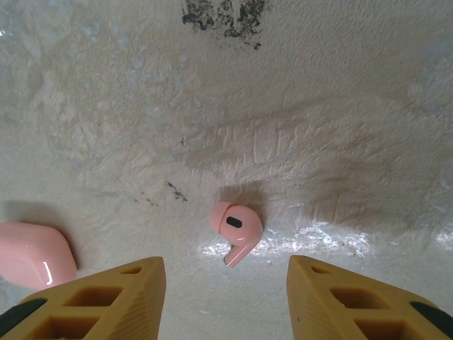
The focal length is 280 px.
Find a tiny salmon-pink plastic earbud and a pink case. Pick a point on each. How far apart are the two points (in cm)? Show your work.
Tiny salmon-pink plastic earbud: pixel (236, 222), depth ≈ 10.6 cm
Pink case: pixel (37, 260), depth ≈ 15.6 cm
Difference in the image plane ≈ 11.5 cm
Depth difference = 15.6 - 10.6 = 5.0 cm
Distance = √(difference in the image plane² + depth difference²) = √(11.5² + 5.0²) = 12.5 cm
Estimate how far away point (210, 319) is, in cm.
15.0
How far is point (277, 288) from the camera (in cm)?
12.5
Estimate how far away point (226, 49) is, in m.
0.094
